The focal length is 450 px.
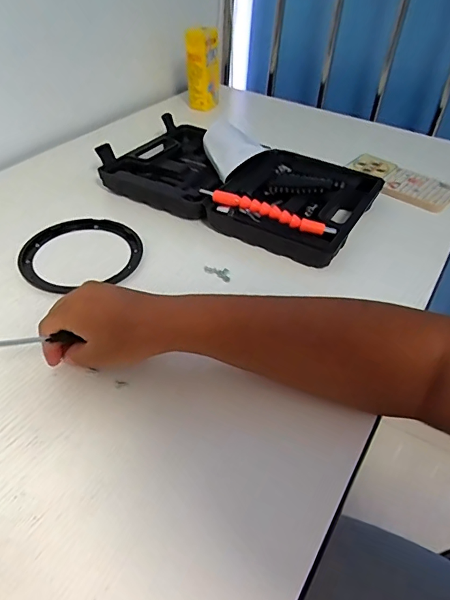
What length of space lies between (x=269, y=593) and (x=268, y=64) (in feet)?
3.67

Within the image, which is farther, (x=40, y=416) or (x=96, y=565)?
(x=40, y=416)

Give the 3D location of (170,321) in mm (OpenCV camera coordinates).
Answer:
(-41, 16, 336)

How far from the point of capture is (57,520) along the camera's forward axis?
11.78 inches

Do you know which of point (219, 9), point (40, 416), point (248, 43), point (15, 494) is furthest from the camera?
point (248, 43)

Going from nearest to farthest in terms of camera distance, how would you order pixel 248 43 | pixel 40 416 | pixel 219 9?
pixel 40 416, pixel 219 9, pixel 248 43

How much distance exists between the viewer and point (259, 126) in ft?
3.67

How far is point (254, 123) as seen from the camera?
1122mm

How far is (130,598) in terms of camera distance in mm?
269

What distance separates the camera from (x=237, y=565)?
29.0 centimetres

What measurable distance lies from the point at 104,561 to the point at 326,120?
905mm

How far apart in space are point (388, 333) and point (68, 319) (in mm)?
243

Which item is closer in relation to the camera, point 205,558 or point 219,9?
point 205,558

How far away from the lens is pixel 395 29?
0.89m

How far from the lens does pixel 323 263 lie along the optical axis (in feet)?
1.64

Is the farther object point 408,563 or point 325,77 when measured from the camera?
point 325,77

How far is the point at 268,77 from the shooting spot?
1.12 m

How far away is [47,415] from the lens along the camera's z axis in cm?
35.9

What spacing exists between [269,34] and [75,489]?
1061mm

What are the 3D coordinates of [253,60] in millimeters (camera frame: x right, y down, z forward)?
(72, -608, 1135)

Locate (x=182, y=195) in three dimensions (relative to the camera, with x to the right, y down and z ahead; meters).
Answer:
(-0.054, -0.135, 0.577)

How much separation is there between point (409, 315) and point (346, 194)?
306 millimetres

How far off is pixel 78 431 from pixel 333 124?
832mm
